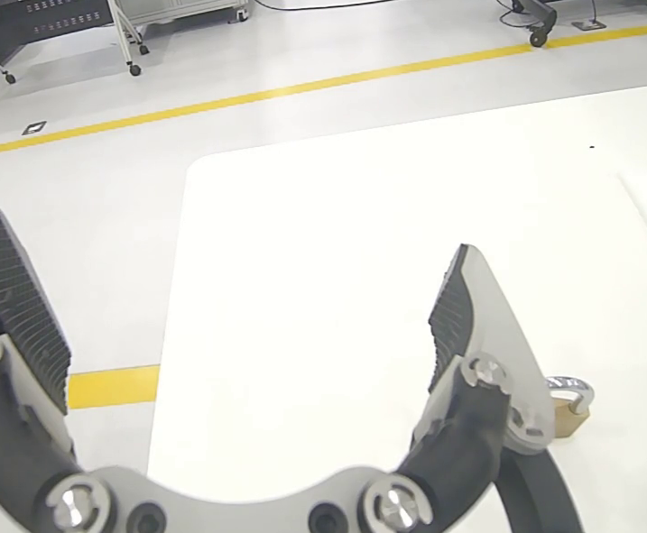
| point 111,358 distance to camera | 4.0 feet |
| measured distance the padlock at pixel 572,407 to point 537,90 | 6.5 feet |
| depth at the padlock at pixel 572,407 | 0.8 feet |
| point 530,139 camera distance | 1.5 feet |
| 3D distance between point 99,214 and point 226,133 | 2.3 feet |
